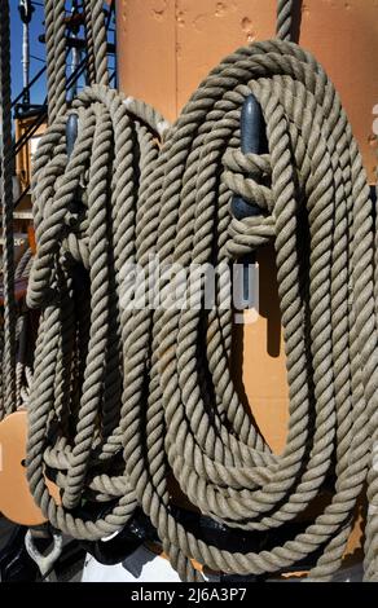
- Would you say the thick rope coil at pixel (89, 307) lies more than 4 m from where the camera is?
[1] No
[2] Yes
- 1
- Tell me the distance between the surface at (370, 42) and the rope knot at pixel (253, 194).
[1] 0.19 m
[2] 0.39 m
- 2
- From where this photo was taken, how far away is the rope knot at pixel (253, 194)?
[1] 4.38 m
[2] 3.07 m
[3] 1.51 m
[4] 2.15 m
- 3
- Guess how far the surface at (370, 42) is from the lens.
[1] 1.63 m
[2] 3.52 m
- 1
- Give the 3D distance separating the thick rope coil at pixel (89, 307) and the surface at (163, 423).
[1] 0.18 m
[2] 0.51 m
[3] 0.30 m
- 3
